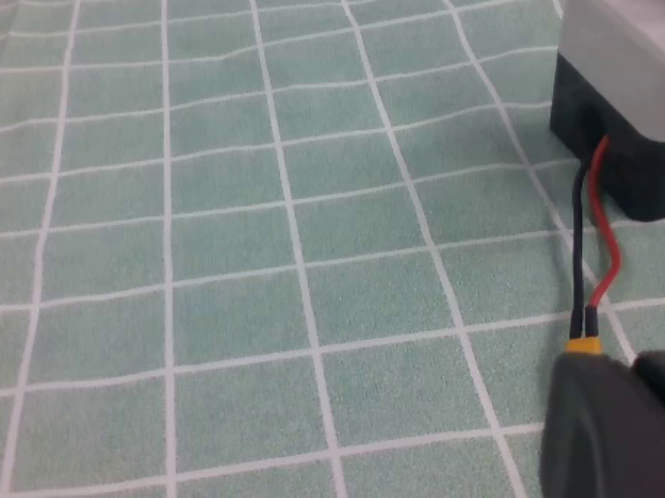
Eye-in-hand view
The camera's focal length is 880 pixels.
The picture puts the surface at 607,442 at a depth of 9.2 centimetres.
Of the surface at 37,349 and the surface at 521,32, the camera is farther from the surface at 521,32.
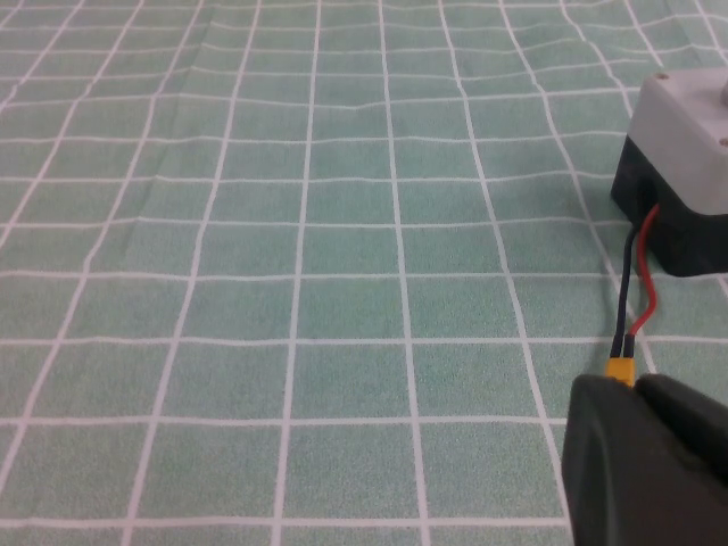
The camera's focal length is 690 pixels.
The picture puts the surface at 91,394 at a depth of 27.4 centimetres.
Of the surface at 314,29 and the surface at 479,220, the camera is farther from the surface at 314,29.
